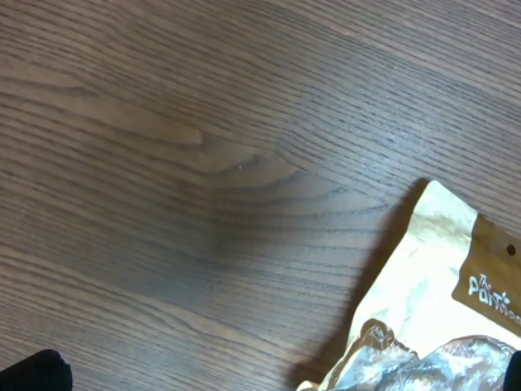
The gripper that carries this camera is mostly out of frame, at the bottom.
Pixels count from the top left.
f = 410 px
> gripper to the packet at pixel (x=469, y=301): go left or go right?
Confirmed: right.
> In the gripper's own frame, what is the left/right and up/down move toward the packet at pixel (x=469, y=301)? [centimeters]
You'd move 12.4 centimeters to the right and 8.7 centimeters down.
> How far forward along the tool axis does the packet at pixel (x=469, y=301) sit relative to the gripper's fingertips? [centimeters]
I'd say 14.7 centimeters.
